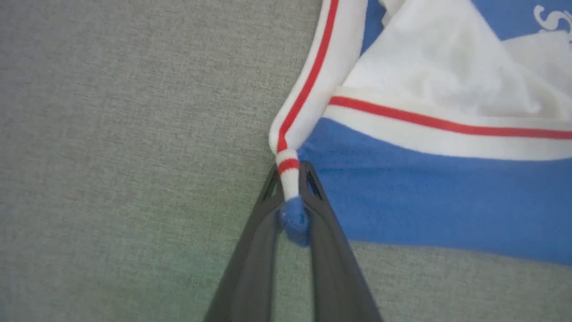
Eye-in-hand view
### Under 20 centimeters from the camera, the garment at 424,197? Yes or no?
yes

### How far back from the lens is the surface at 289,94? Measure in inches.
Looks like 4.4 inches.

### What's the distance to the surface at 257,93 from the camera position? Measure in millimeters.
The depth is 112 millimeters.

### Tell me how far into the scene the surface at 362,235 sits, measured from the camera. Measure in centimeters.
9.9 centimeters.

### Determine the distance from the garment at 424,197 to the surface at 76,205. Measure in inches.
I'd say 6.6 inches.

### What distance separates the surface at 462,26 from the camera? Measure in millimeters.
It's 103 millimeters away.

